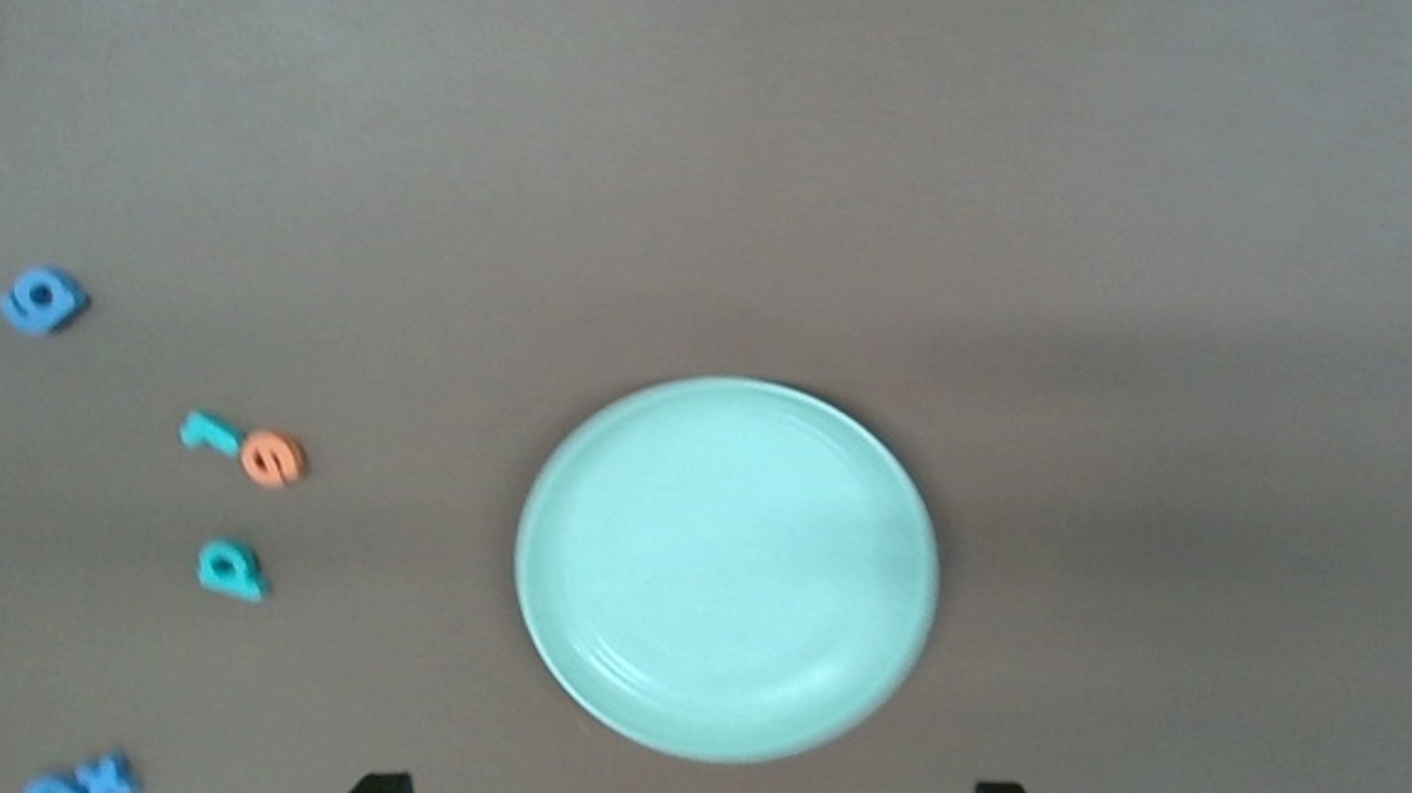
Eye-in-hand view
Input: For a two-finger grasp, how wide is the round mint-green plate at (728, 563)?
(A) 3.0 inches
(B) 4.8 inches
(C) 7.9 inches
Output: C
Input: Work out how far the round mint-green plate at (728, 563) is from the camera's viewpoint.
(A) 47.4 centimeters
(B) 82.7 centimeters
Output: A
